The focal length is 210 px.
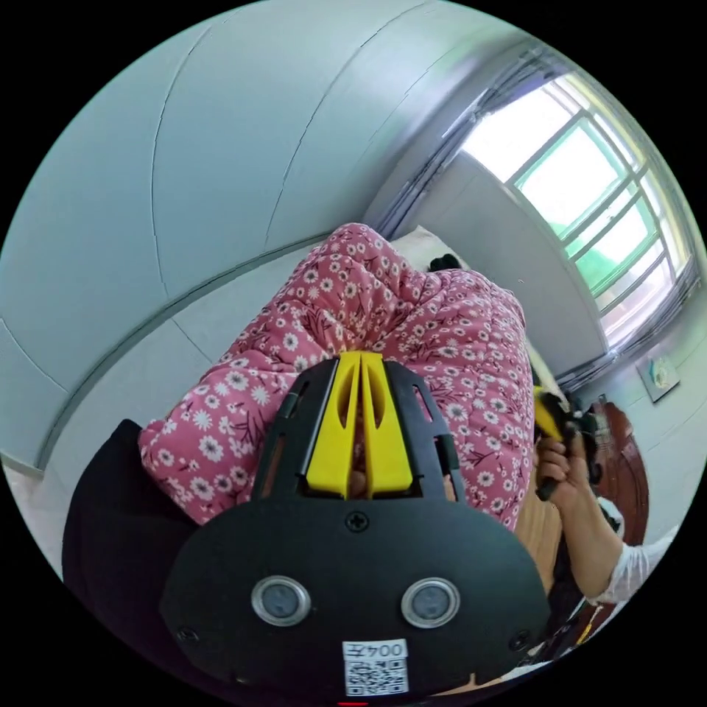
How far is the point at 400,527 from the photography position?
44 mm
